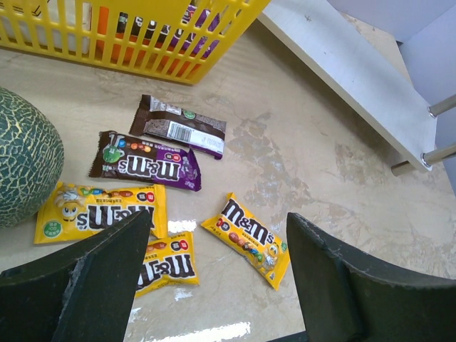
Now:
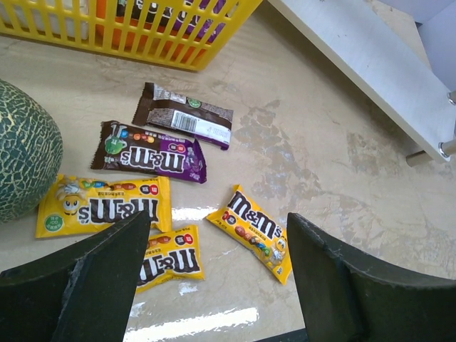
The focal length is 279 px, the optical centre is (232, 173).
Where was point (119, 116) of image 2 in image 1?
[116, 126]
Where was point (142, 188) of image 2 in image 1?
[139, 195]
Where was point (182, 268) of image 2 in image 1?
[177, 273]
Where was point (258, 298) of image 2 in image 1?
[251, 304]
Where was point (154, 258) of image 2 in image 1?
[151, 264]
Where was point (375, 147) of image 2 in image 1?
[362, 157]
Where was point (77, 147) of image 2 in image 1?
[75, 155]
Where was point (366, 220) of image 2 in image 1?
[355, 227]
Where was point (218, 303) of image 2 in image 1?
[212, 308]
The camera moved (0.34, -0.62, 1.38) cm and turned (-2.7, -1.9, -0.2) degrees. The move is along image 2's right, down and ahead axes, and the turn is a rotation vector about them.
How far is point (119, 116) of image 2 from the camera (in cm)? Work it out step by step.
Same point in image 1: (116, 126)
Lens distortion: small
Without the rotation = (116, 126) rotated by (2.7, 1.9, 0.2) degrees = (126, 113)
Disparity in x = 126 − 119 = 7 px, too small to triangulate
Depth by eye ≈ 33.6 cm
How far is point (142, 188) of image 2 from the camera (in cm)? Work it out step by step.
Same point in image 1: (139, 195)
Lens distortion: small
Without the rotation = (139, 195) rotated by (2.7, 1.9, 0.2) degrees = (149, 181)
Disparity in x = 149 − 142 = 7 px, too small to triangulate
Depth by eye ≈ 30.4 cm
